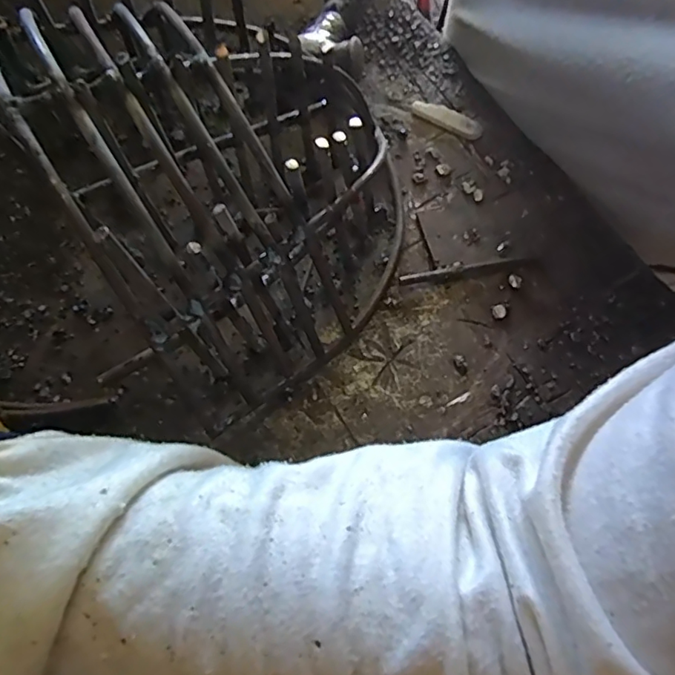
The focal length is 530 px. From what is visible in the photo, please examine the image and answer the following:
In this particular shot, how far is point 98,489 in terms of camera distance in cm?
14.9

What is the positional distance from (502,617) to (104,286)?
263 millimetres

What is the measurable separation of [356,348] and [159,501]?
154 mm

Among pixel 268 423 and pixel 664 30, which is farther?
pixel 268 423

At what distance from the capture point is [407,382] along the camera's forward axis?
0.284 metres

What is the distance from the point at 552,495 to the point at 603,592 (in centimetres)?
2.4

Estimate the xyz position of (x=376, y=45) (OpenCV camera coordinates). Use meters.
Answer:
(0.027, -0.204, 0.372)

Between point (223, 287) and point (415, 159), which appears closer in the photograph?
point (223, 287)

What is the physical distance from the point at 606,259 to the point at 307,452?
0.206 m

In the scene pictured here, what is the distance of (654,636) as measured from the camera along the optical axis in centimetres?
12.0

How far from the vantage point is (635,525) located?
0.127 meters

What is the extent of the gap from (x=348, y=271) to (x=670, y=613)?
226 millimetres

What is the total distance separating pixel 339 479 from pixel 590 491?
76 mm

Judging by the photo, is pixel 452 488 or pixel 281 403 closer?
pixel 452 488

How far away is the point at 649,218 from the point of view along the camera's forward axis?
0.319m

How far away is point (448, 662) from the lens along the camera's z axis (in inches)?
5.16

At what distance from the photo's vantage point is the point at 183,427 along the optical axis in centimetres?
27.5

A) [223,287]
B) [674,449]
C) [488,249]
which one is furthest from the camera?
[488,249]

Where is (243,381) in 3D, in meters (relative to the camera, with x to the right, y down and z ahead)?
(-0.050, 0.024, 0.285)

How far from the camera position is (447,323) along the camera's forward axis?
297 millimetres

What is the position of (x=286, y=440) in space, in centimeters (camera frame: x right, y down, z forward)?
(-2.6, 5.3, 27.2)

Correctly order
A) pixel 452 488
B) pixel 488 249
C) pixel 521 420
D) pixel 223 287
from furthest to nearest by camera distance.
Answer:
1. pixel 488 249
2. pixel 521 420
3. pixel 223 287
4. pixel 452 488

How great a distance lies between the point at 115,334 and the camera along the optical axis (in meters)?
0.293
